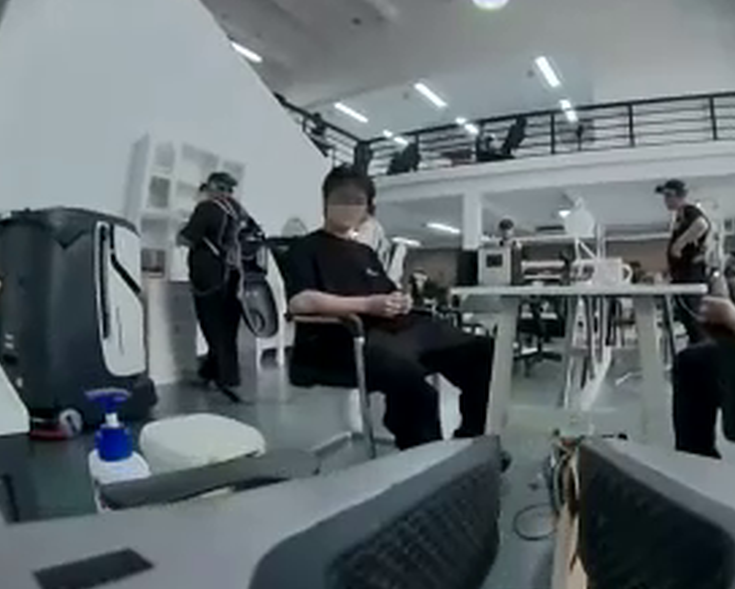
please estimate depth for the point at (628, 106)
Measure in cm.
446.0 centimeters
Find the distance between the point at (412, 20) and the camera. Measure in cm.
638.3 centimeters
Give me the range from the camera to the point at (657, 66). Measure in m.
4.082 meters
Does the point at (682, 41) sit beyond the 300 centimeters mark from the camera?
yes
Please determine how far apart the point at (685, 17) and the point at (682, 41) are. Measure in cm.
40.4 centimeters
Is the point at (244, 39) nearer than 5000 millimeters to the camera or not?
no
